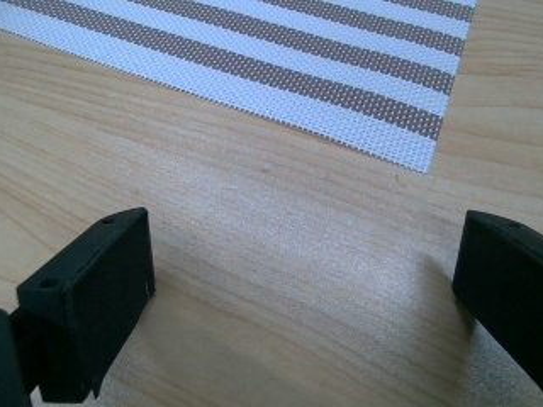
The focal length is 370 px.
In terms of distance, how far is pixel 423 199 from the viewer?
0.114 meters

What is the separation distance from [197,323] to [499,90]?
0.437 ft

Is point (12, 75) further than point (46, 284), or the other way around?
point (12, 75)

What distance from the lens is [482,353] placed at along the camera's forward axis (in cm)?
9.3

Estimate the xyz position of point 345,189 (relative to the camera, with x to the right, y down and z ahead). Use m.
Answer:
(0.023, -0.005, 0.116)

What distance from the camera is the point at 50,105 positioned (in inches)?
5.23

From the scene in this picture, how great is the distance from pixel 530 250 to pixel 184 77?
0.398 ft

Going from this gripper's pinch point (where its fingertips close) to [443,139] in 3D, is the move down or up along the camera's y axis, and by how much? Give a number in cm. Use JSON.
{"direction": "up", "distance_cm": 2.8}

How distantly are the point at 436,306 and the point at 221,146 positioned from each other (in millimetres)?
81

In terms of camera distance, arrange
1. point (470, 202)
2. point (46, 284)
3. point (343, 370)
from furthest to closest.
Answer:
point (470, 202), point (343, 370), point (46, 284)

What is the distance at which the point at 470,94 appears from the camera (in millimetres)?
135

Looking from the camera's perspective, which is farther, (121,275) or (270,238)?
(270,238)

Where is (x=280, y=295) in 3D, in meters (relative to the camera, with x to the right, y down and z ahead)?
(0.003, 0.025, 0.100)

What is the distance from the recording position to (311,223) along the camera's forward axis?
11.1cm

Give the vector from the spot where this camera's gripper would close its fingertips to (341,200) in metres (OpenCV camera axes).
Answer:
(0.013, -0.007, 0.002)

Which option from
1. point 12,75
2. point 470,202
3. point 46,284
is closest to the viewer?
point 46,284

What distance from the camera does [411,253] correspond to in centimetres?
10.6

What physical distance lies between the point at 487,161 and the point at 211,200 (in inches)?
3.59

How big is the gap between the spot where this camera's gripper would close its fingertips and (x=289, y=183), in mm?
14

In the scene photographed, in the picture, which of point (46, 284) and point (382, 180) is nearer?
point (46, 284)

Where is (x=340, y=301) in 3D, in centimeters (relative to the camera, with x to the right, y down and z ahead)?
(1.9, 2.6, 10.0)

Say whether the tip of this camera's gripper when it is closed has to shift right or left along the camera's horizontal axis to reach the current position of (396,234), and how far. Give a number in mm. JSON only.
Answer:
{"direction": "right", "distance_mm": 28}

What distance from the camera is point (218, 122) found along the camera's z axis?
0.422 feet

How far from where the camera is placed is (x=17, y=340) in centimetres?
5.6

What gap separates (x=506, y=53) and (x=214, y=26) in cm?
11.8

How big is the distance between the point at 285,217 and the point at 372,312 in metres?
0.036

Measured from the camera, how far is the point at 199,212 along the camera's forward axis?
0.112 metres
